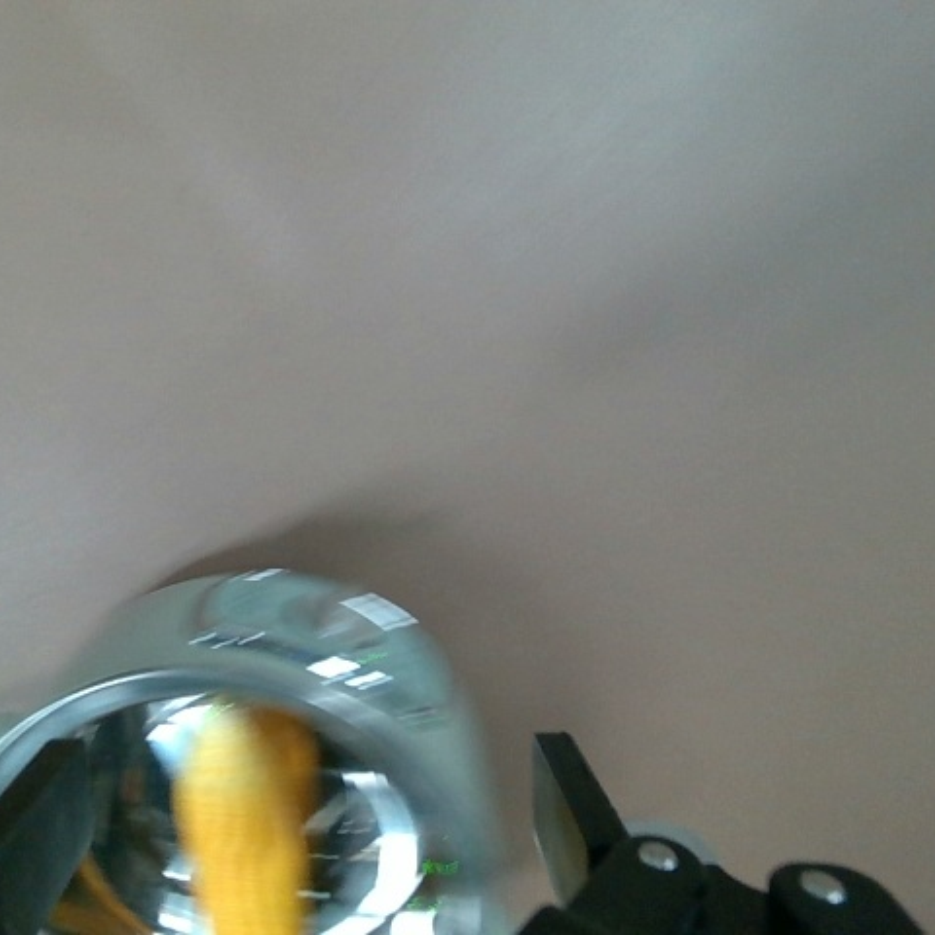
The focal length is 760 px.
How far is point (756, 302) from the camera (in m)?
0.38
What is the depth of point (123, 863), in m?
0.36
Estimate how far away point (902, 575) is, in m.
0.40
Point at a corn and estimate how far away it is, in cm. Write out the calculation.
Location: (236, 807)
Opposite edges: (179, 832), (299, 815)
Size in pixels = sqrt((299 - 179)^2 + (832 - 815)^2) = 121 px
Physical size: about 5.0 cm
Distance from the camera = focal length * physical size / size in pixels = 760 * 5.0 / 121 = 31.4 cm
